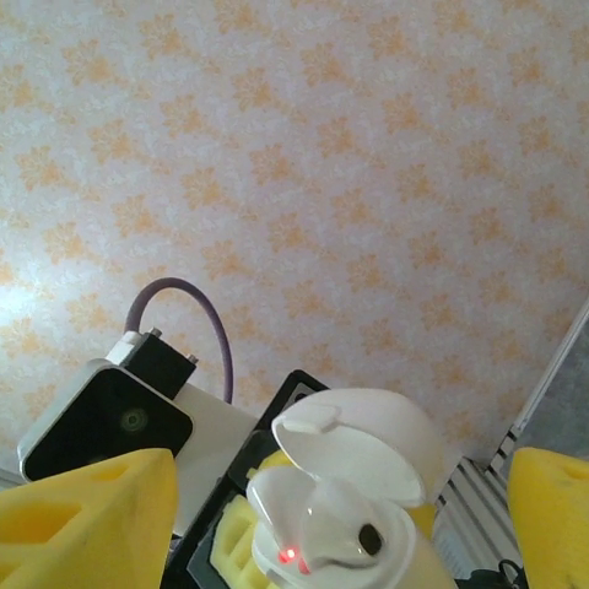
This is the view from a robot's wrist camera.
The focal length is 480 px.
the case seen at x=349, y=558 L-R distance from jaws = Right: 0.1 centimeters
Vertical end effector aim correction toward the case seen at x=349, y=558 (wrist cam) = Down
